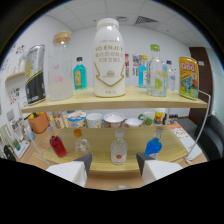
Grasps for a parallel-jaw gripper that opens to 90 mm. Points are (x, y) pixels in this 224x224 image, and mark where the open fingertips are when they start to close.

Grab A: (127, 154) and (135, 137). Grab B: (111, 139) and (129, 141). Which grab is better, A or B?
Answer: B

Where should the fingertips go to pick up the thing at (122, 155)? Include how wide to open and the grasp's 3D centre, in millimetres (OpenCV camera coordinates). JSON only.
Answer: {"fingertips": [[104, 143], [134, 143]], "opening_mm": 62, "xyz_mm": [16, 65, 175]}

